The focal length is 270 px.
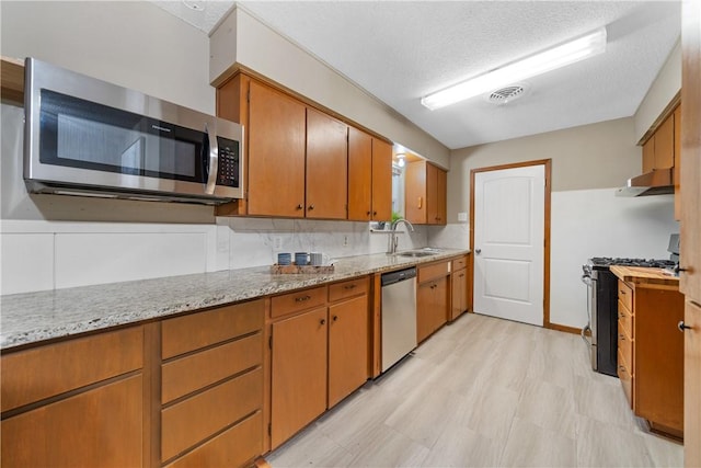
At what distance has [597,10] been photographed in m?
1.50

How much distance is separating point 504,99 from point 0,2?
3.10 meters

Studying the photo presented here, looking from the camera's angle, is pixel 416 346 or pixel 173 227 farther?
pixel 416 346

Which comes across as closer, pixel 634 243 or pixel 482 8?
pixel 482 8

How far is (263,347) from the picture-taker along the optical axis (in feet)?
4.37

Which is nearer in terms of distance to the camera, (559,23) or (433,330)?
(559,23)

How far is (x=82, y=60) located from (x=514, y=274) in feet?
14.2

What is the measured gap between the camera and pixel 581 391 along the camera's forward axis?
2014mm

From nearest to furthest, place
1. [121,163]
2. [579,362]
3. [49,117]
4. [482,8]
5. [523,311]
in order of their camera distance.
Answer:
1. [49,117]
2. [121,163]
3. [482,8]
4. [579,362]
5. [523,311]

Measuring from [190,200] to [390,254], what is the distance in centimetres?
213

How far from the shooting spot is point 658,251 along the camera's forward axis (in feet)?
8.89

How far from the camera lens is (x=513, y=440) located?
1.55m

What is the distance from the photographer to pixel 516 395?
1.97m

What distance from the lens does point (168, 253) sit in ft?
5.08

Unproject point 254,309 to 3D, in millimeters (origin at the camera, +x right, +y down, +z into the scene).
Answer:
(-453, 357, 1282)

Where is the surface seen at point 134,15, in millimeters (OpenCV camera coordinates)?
(-1159, -1168, 1454)

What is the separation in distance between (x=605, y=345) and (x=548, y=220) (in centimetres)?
154

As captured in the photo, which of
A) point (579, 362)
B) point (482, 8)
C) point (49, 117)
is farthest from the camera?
point (579, 362)

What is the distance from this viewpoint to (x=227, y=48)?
1.59 m

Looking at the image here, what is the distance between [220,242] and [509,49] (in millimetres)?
2329

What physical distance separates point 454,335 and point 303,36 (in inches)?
123

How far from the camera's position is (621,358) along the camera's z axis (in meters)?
2.01

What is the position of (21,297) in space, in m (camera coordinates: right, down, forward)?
(-1.30, 0.25, 1.07)
